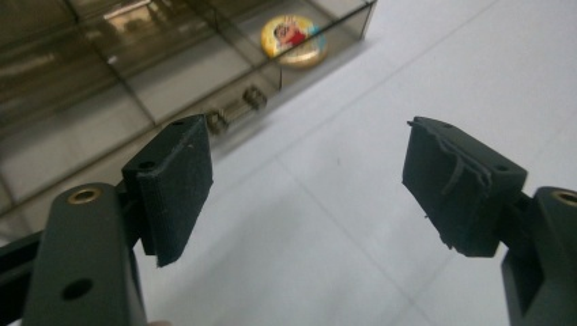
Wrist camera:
Find the distance between pixel <189, 307> and the camera. In m, please. No need to be exact.
0.12 m
Is it pixel <342, 21> or pixel <330, 40> that's closer to the camera?
Pixel <342, 21>
Pixel <373, 22> — depth (m)? No need to be exact.
0.21 m
Which is further into the scene, pixel <210, 63> or pixel <395, 296>?
Pixel <210, 63>
